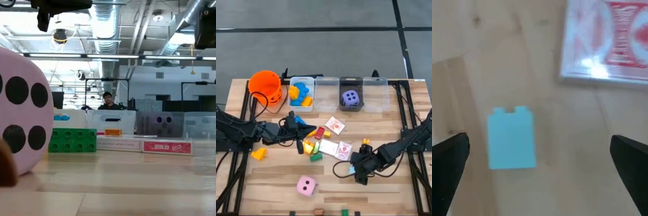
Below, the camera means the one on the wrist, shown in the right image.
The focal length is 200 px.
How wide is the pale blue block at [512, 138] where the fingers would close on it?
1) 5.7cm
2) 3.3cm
2
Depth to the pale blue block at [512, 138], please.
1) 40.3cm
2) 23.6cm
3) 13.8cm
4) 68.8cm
3
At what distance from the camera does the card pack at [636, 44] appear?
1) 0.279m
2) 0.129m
2
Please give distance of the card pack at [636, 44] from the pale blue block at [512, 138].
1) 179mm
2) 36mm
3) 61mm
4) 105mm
4
